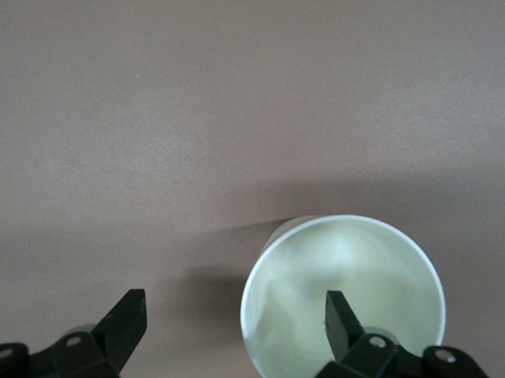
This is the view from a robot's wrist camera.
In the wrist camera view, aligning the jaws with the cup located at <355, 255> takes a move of 73 mm to the right and 20 mm up.
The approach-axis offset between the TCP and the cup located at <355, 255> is 28 mm.
